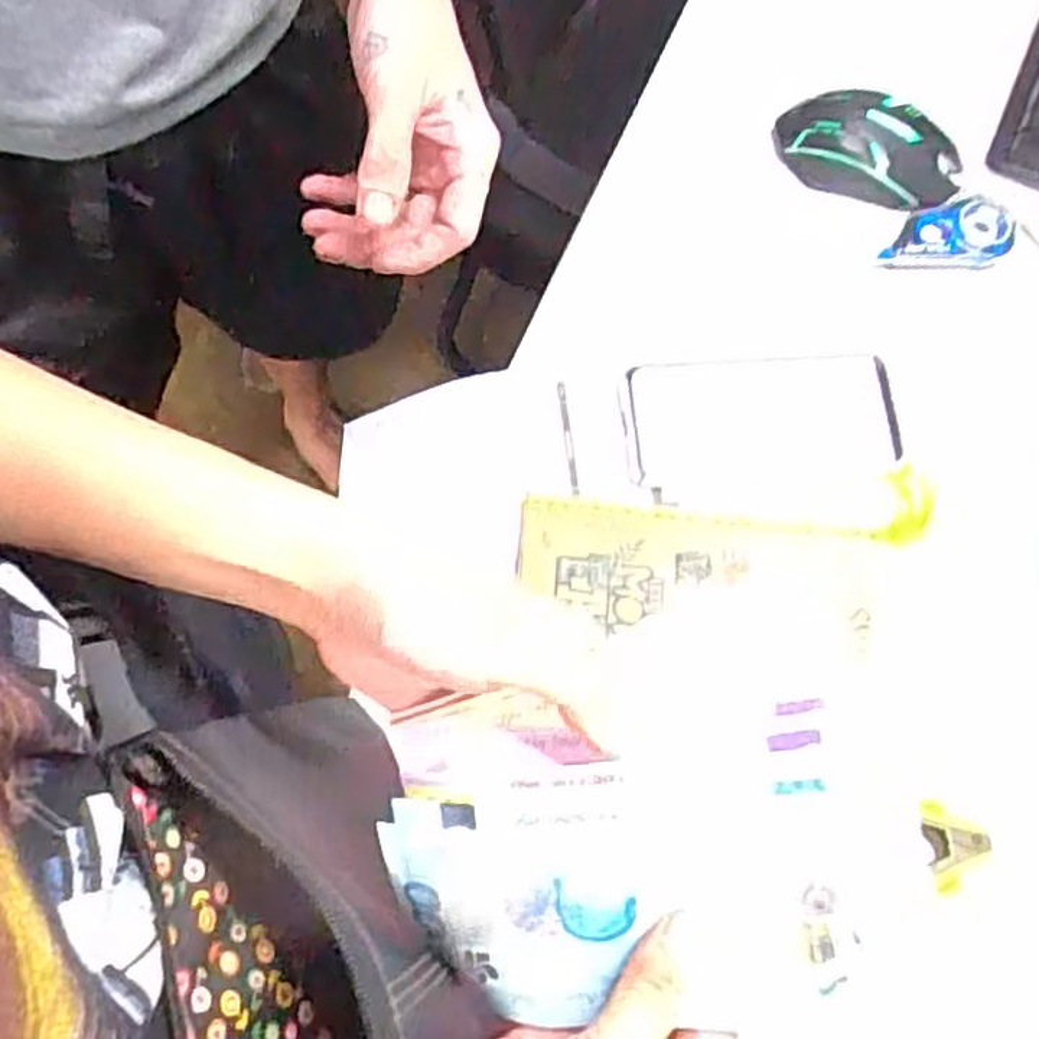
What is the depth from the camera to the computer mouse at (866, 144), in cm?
58.3
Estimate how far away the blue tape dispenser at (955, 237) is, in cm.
57.6
